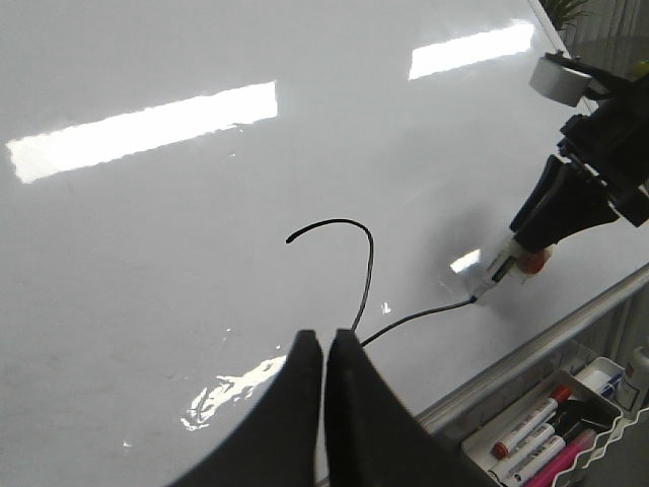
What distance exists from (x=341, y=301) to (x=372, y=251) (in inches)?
2.13

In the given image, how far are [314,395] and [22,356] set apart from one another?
0.276 metres

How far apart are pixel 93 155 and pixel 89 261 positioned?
74 mm

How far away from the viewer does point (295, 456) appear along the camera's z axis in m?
0.066

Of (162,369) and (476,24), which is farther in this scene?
(476,24)

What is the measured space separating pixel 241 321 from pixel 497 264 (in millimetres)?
230

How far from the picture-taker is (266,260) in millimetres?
375

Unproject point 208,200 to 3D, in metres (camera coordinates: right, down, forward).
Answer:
(-0.086, -0.017, 0.370)

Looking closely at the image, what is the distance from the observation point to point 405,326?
410mm

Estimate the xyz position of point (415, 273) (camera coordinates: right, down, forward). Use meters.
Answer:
(0.078, 0.043, 0.432)

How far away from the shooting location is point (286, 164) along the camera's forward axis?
409mm

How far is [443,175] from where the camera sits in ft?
1.588

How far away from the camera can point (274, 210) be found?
0.391 meters

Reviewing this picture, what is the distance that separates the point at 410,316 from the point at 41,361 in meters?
0.266

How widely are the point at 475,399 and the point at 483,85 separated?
13.02 inches

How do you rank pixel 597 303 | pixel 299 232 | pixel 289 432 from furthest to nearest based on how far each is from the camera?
pixel 597 303 → pixel 299 232 → pixel 289 432

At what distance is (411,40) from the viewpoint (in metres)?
0.522

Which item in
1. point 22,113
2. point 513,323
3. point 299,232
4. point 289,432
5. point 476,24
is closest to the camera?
point 289,432

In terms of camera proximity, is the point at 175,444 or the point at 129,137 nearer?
the point at 175,444

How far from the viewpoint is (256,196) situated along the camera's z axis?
38.8cm

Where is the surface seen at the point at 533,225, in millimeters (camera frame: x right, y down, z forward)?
(168, 2, 404)

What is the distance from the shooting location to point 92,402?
0.987 feet

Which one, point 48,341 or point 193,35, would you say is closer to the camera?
point 48,341
